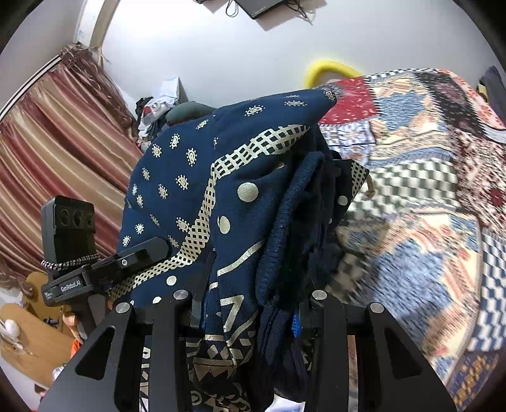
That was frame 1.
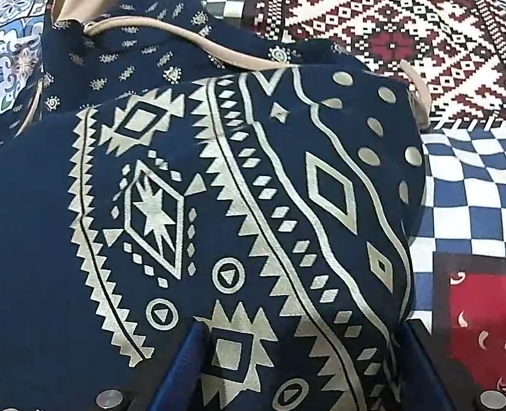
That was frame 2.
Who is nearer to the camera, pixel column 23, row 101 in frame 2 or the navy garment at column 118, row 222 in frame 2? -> the navy garment at column 118, row 222 in frame 2
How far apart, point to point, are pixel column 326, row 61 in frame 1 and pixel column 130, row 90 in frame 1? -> around 180.9 cm
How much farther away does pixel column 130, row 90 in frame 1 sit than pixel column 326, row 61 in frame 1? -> around 64.9 cm
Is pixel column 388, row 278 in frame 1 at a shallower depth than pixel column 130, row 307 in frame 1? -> no
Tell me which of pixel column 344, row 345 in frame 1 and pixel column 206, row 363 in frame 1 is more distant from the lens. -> pixel column 206, row 363 in frame 1
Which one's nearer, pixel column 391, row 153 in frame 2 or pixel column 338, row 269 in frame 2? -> pixel column 338, row 269 in frame 2
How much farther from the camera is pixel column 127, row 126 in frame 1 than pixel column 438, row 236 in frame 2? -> 139.0 cm
